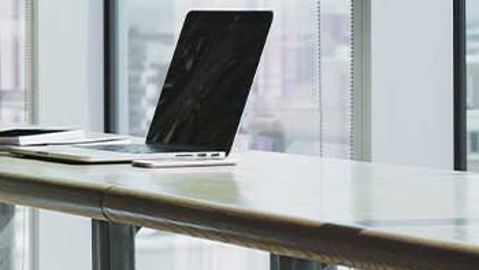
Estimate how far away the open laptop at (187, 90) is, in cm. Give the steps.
Endpoints: (11, 152), (272, 13)
Physical size ≈ 41.3 cm
Apparent size = √((272 - 11)² + (152 - 13)²) = 296 px
Focal length ≈ 2270 px
Distance from the camera = focal length · physical size / apparent size = 2270 · 41.3 / 296 = 316.7 cm
